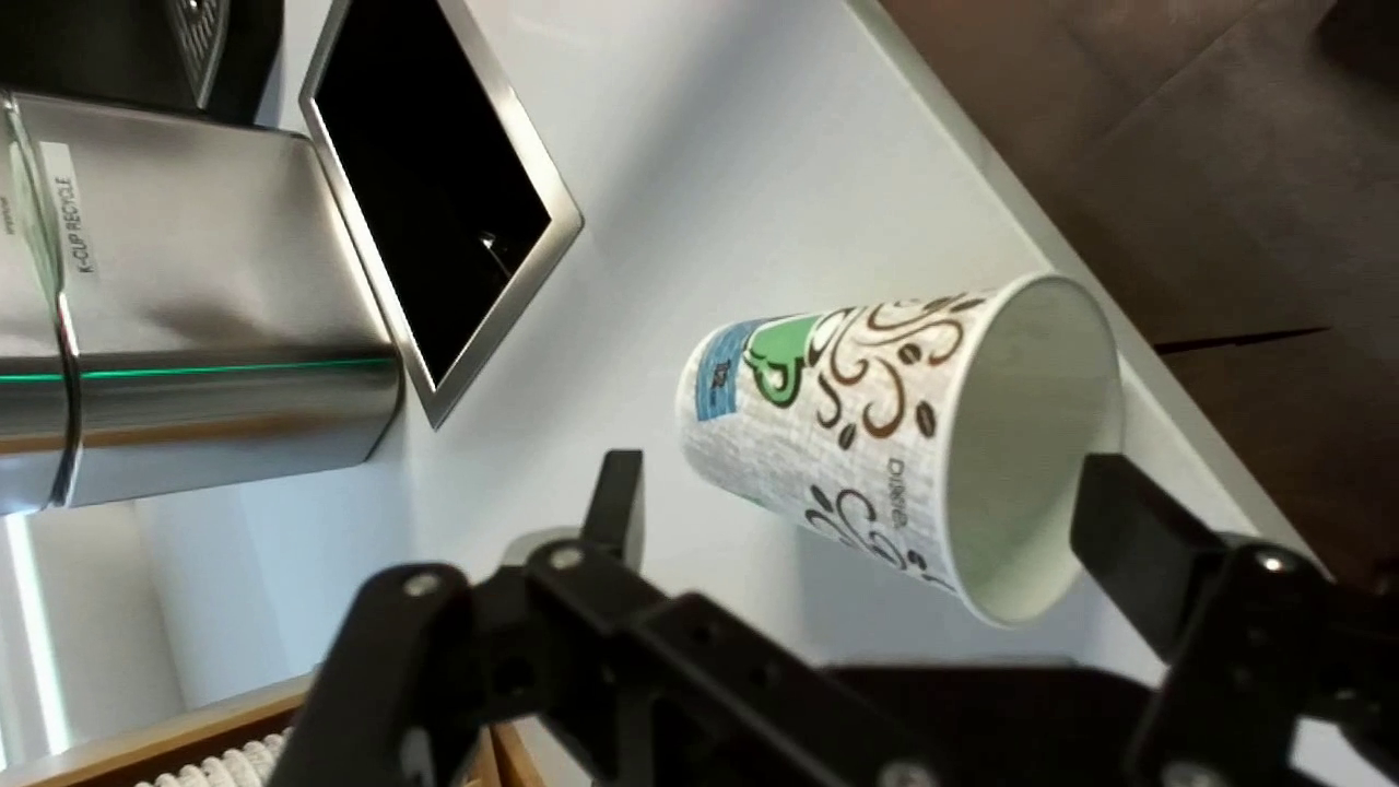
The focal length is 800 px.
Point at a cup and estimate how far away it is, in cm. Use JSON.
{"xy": [901, 419], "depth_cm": 18.3}
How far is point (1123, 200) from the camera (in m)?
0.989
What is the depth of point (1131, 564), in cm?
14.0
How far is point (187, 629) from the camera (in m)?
0.906
